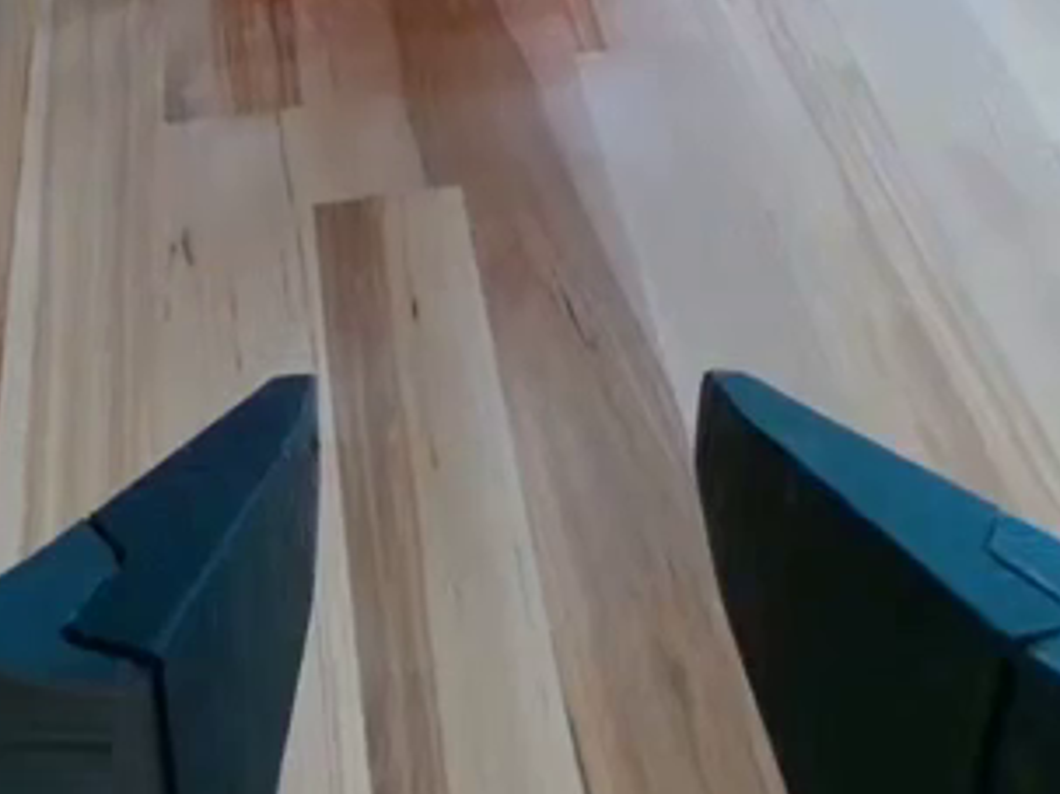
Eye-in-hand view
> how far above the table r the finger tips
To bring its tips level with the table, the hand must descend 16.5 cm.
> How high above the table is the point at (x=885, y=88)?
Measured up from the table, the point at (x=885, y=88) is at 0.0 cm.
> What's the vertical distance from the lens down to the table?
The lens's height over the table is 26.3 cm.
